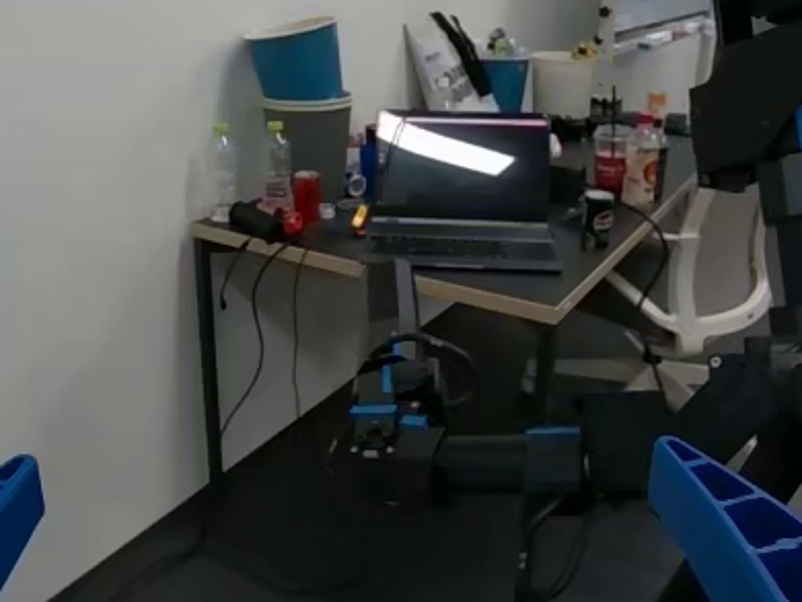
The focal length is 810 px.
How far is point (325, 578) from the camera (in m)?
1.654
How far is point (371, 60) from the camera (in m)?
2.150
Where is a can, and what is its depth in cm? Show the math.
Pixel: (597, 210)
Edge pixels: (598, 190), (598, 247)
Size in pixels = 247 - 190 = 57 px
Real size ≈ 11.0 cm
Depth = focal length × real size / size in pixels = 810 × 11.0 / 57 = 156.3 cm
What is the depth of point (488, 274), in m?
1.420
